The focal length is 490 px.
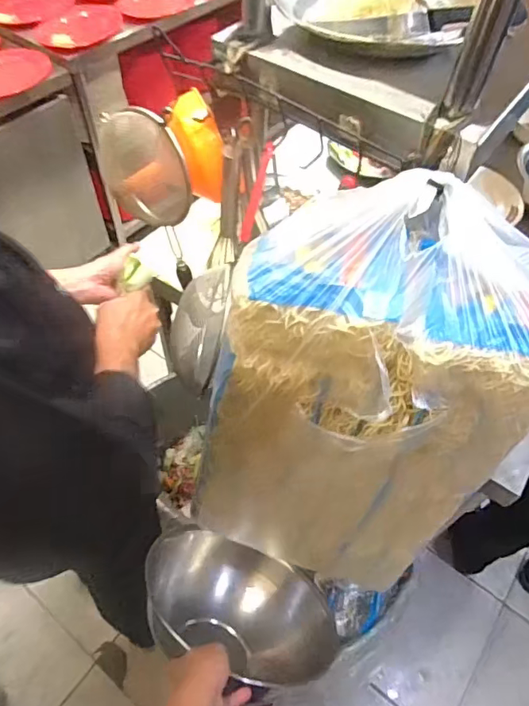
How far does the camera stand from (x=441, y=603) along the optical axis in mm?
1400

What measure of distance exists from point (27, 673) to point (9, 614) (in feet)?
0.50

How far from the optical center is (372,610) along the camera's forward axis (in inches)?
40.02

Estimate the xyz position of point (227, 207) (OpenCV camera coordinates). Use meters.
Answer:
(-0.048, -0.191, 0.640)

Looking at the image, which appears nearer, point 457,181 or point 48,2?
point 457,181

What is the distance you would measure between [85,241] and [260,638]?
154.0cm

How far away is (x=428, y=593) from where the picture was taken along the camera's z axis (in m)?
1.41

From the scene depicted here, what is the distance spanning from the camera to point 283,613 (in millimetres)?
809

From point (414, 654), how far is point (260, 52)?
1508 mm

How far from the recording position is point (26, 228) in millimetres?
1702

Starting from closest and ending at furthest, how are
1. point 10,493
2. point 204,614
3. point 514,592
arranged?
point 204,614, point 10,493, point 514,592

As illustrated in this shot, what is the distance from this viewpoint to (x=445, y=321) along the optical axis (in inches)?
17.73

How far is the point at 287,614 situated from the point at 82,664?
32.64 inches

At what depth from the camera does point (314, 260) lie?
45.7 cm

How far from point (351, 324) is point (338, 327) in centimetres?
1.4

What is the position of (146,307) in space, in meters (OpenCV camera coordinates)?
(-0.159, -0.061, 0.658)

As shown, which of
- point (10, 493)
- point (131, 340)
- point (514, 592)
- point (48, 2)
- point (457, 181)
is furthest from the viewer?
point (48, 2)

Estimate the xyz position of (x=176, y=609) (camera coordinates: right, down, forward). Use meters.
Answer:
(-0.145, 0.423, 0.808)

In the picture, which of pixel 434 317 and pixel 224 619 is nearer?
pixel 434 317

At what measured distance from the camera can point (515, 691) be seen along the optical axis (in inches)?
51.34

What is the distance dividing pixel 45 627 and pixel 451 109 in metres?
1.44

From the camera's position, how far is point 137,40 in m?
1.64

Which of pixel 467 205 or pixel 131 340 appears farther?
pixel 131 340
